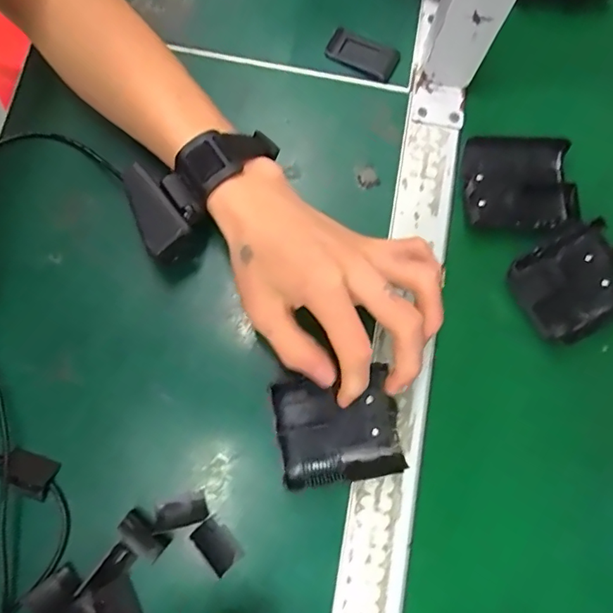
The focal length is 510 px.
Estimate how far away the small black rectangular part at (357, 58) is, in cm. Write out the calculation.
Opposite edges: (330, 38), (394, 69)
Actual size ~ 5.7 cm
Size in pixels = sqrt((394 - 330)**2 + (69 - 38)**2) = 71 px
Depth = focal length * actual size / size in pixels = 510 * 5.7 / 71 = 40.9 cm
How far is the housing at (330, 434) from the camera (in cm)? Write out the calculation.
Opposite edges: (276, 434), (398, 412)
Actual size ~ 8.0 cm
Size in pixels = sqrt((398 - 276)**2 + (434 - 412)**2) = 124 px
Depth = focal length * actual size / size in pixels = 510 * 8.0 / 124 = 32.9 cm
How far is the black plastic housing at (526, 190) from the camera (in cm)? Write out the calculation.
Opposite edges: (461, 185), (575, 186)
Actual size ~ 8.5 cm
Size in pixels = sqrt((575 - 461)**2 + (186 - 185)**2) = 114 px
Depth = focal length * actual size / size in pixels = 510 * 8.5 / 114 = 38.0 cm
